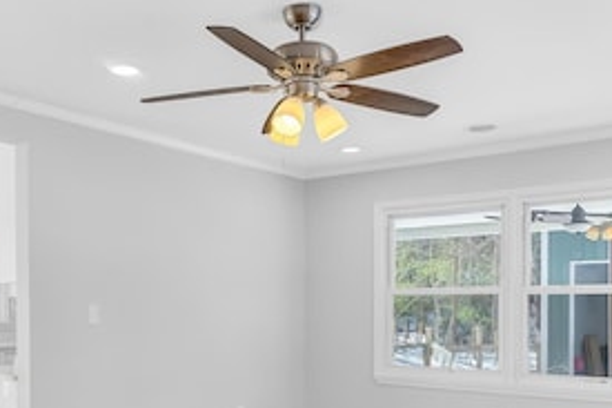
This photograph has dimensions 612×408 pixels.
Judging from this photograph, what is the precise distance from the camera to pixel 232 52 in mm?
3307

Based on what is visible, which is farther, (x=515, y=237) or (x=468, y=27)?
(x=515, y=237)

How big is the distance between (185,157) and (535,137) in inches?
94.2

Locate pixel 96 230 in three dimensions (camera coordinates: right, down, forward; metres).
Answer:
(-1.28, 0.17, 4.40)

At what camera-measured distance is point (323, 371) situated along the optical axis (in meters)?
6.07

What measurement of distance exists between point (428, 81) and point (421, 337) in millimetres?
2521

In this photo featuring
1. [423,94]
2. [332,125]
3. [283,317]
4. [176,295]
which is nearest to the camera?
[332,125]

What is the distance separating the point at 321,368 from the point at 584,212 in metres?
2.37

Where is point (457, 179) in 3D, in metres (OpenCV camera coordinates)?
(1.11, -0.16, 5.61)

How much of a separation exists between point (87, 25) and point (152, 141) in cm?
188

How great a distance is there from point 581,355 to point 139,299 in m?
3.03

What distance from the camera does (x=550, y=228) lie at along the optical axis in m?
5.26

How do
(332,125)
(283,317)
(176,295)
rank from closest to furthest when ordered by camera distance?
(332,125) < (176,295) < (283,317)

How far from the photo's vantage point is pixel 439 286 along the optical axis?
5709mm

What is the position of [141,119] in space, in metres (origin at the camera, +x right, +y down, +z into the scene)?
(-1.01, -0.50, 4.50)

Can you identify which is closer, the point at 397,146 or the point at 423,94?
the point at 423,94

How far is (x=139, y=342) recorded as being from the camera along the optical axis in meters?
4.63

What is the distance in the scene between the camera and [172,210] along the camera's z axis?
5.01 m

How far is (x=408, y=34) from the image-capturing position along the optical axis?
3222 mm

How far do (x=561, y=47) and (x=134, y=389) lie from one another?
3.10 meters

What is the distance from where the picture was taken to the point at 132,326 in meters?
4.58

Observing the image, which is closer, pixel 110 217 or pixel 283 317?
pixel 110 217

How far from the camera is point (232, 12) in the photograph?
291 centimetres
